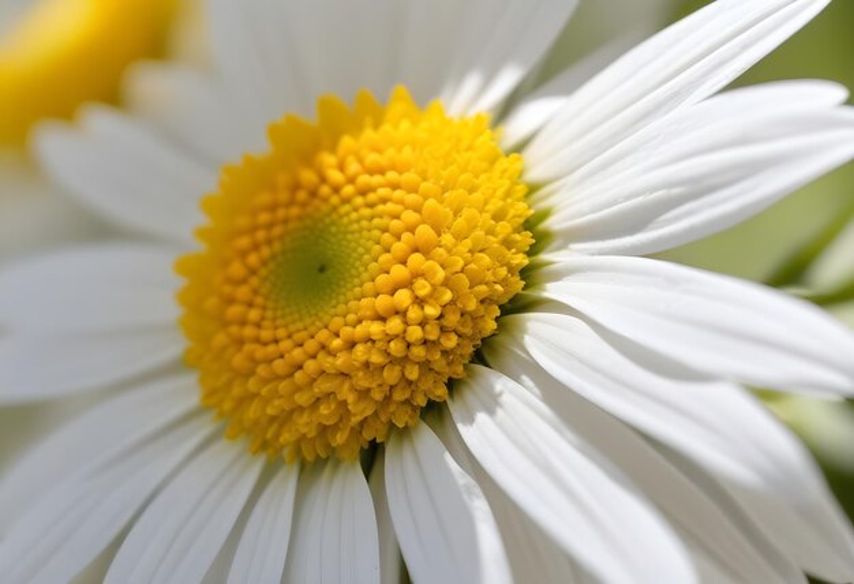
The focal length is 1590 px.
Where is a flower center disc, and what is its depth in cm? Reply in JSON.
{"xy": [352, 272], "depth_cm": 5.6}
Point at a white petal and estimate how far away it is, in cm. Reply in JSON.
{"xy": [127, 173], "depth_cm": 6.9}
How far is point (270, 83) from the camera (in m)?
0.065
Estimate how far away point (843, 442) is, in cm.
5.2
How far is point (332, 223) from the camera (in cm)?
5.8
